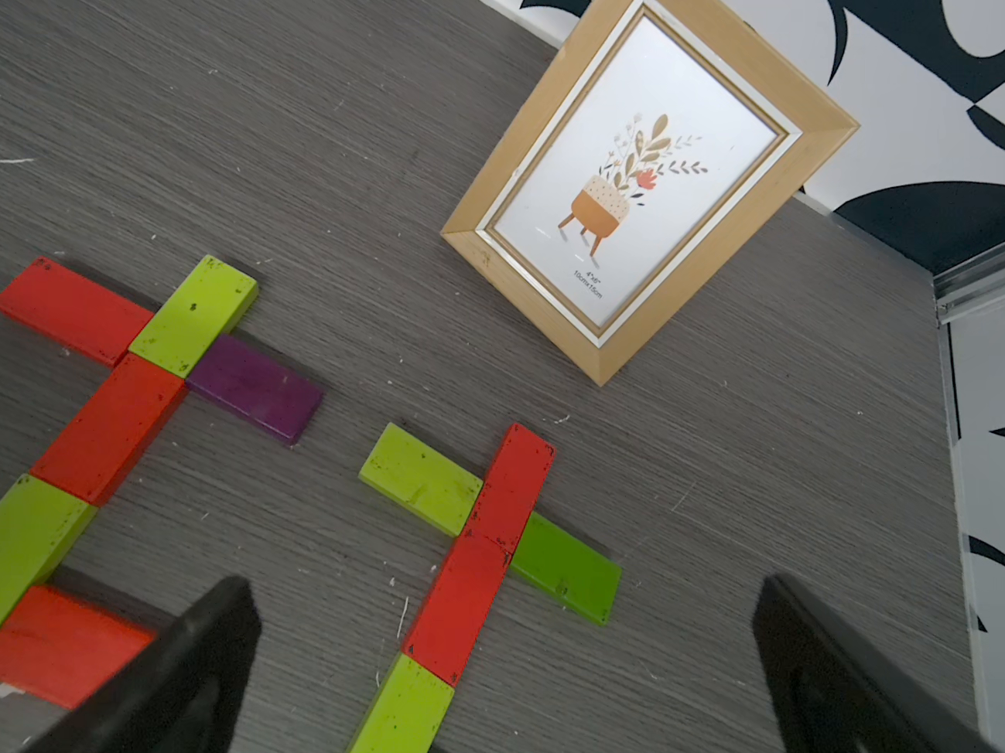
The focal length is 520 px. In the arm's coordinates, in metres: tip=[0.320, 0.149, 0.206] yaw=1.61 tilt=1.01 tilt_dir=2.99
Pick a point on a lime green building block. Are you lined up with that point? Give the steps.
Lime green building block: at (406, 713)
Going straight down, the gripper lands at: (404, 614)
Offset right in the picture: about 0.004 m
Offset up in the picture: about -0.036 m
Picture right, in the arm's axes = (cos(yaw), sin(yaw)) = (cos(1.61), sin(1.61)) = (-0.039, 0.999)
Picture up, in the arm's axes = (-sin(yaw), cos(yaw)) = (-0.999, -0.039)
Move = offset right * picture right + offset up * picture up = 0.004 * (-0.039, 0.999) + (-0.036) * (-0.999, -0.039) = (0.036, 0.005) m
Goal = tip + move = (0.320, 0.149) + (0.036, 0.005) = (0.356, 0.154) m
Distance to move = sqrt(0.036^2 + 0.005^2) = 0.036 m
Lined up (within 0.02 m)? 0.036 >= 0.02, so no
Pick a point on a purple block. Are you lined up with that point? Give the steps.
Purple block: at (261, 391)
Going straight down, the gripper lands at: (404, 614)
Offset right in the picture: about -0.084 m
Offset up in the picture: about 0.090 m
Picture right, in the arm's axes = (cos(yaw), sin(yaw)) = (cos(1.61), sin(1.61)) = (-0.039, 0.999)
Picture up, in the arm's axes = (-sin(yaw), cos(yaw)) = (-0.999, -0.039)
Move = offset right * picture right + offset up * picture up = -0.084 * (-0.039, 0.999) + 0.090 * (-0.999, -0.039) = (-0.087, -0.087) m
Goal = tip + move = (0.320, 0.149) + (-0.087, -0.087) = (0.233, 0.062) m
Distance to move = sqrt((-0.087)^2 + (-0.087)^2) = 0.123 m
Lined up (within 0.02 m)? 0.123 >= 0.02, so no
